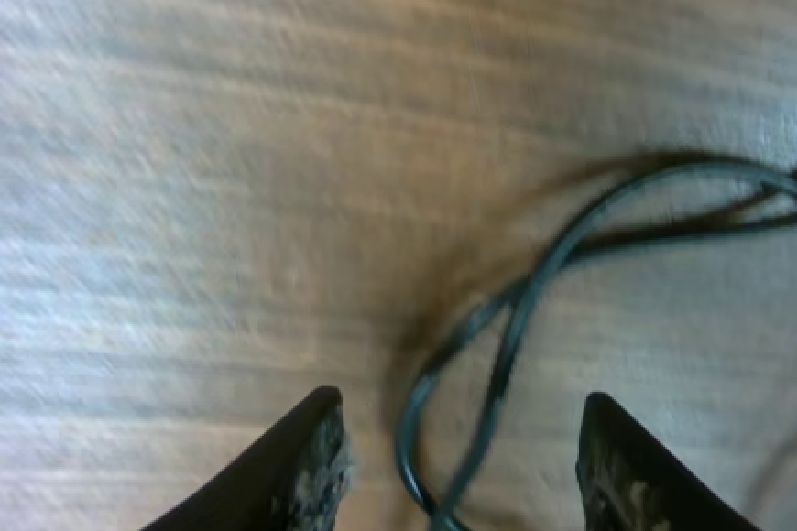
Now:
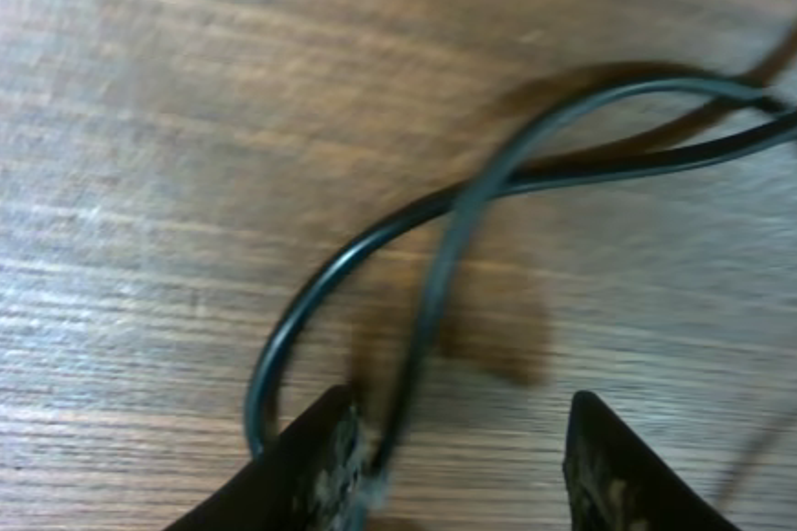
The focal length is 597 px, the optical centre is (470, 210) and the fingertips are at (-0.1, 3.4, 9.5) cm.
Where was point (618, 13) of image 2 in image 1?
[679, 107]
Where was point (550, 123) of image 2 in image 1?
[608, 205]
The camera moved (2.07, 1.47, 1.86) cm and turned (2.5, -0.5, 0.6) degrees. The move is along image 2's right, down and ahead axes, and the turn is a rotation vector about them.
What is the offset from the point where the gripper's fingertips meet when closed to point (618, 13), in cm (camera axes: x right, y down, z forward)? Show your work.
Match in image 1: (679, 107)
Lens distortion: small
Corrected for the turn = (679, 107) rotated by (-2.5, 0.5, -0.6) degrees = (683, 131)
Shift in y = 131 - 13 = 118 px
Pixels from centre = 131 - 210 = -79 px
Depth = (focal length × move down - pixels from centre × move ahead) / shift = (597 × 1.47 - (-79) × 1.86) / 118 = (877.59 - (-146.94)) / 118 = 1024.53 / 118 = 8.7 cm
Right of the camera = (x - centre x) × depth / focal length = (618 - 470) × 8.7 / 597 = 2.2 cm
Down from the camera = (y - centre y) × depth / focal length = (13 - 210) × 8.7 / 597 = -2.9 cm
Offset = (right, down, depth) - fingertips = (2.2, -2.9, 8.7) - (-0.1, 3.4, 9.5) = (2.3, -6.3, -0.8) cm
Between the fingers? no
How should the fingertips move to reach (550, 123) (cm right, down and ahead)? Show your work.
Match in image 1: (608, 205)
Lens distortion: small
Corrected for the turn = (608, 205) rotated by (-2.5, 0.5, -0.6) degrees = (614, 230)
Shift in y = 230 - 123 = 107 px
Pixels from centre = 230 - 210 = 20 px
Depth = (focal length × move down - pixels from centre × move ahead) / shift = (597 × 1.47 - 20 × 1.86) / 107 = (877.59 - 37.2) / 107 = 840.39 / 107 = 7.9 cm
Right of the camera = (x - centre x) × depth / focal length = (550 - 470) × 7.9 / 597 = 1.1 cm
Down from the camera = (y - centre y) × depth / focal length = (123 - 210) × 7.9 / 597 = -1.2 cm
Offset = (right, down, depth) - fingertips = (1.1, -1.2, 7.9) - (-0.1, 3.4, 9.5) = (1.2, -4.6, -1.6) cm
Between the fingers? no
